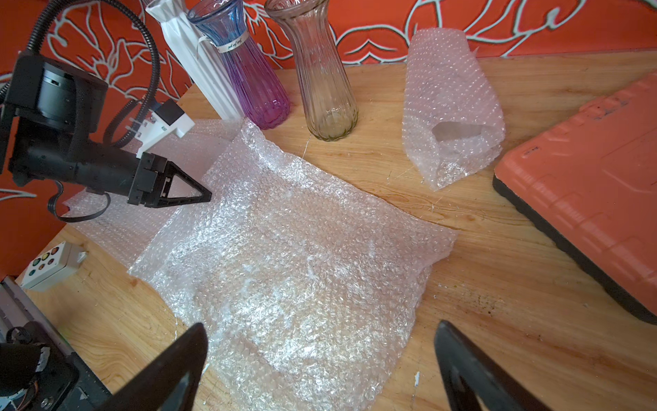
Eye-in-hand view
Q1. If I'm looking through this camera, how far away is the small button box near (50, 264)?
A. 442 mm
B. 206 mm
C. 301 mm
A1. A

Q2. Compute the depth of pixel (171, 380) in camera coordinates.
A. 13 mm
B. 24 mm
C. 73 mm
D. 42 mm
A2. C

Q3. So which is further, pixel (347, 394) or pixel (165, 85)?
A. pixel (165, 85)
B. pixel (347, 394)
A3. A

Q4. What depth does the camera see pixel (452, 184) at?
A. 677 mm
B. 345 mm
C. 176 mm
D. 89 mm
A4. B

